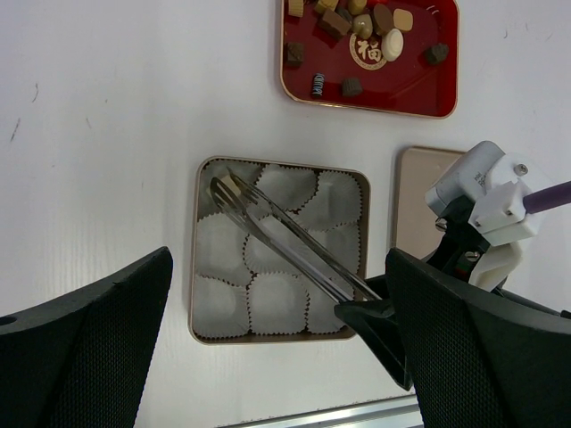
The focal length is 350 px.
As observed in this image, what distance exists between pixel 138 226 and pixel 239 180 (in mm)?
116

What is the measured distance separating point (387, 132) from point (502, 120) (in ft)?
0.614

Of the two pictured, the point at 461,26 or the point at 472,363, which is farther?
the point at 461,26

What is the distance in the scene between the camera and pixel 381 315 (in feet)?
0.736

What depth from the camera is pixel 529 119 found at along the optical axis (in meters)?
0.505

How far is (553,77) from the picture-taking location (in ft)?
1.692

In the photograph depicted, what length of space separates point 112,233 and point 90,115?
12.1 cm

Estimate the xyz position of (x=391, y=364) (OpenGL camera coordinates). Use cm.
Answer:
(7.3, -10.4, -24.3)

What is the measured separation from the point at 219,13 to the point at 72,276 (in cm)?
32.0

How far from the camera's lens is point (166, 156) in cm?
37.1

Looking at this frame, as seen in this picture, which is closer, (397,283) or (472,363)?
(472,363)

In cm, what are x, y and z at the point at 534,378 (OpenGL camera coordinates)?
(4.6, -3.0, -6.4)

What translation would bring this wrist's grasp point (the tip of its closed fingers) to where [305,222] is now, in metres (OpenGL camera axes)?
(0.024, 0.011, -0.237)

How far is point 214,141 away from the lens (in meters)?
0.384

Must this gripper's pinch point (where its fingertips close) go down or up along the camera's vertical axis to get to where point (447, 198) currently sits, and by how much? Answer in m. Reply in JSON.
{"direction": "up", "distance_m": 0.026}

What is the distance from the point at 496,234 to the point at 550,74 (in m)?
0.525

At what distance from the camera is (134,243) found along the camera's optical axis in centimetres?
36.4

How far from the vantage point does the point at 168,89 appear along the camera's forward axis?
0.370 m

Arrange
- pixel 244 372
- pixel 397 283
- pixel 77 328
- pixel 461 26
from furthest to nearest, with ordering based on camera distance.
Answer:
pixel 461 26, pixel 244 372, pixel 397 283, pixel 77 328

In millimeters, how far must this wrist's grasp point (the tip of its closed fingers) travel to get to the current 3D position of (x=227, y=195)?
223

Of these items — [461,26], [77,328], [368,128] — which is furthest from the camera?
[461,26]

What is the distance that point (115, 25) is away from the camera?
35.5cm

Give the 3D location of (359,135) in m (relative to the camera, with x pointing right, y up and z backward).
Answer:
(0.091, 0.100, -0.432)

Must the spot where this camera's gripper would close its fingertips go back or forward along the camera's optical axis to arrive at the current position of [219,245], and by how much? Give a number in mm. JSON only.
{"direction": "forward", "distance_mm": 219}

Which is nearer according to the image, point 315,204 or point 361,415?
point 315,204

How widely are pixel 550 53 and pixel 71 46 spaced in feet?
2.076

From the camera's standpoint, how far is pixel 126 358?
106 mm
